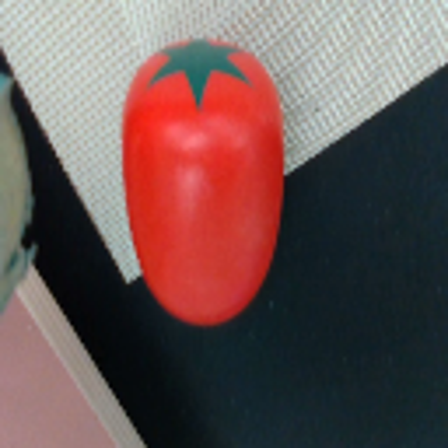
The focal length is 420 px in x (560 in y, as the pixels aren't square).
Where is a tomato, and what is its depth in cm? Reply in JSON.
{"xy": [204, 127], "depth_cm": 10.7}
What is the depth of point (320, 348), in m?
0.173
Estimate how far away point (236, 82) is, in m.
0.111
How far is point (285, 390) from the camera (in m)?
0.179
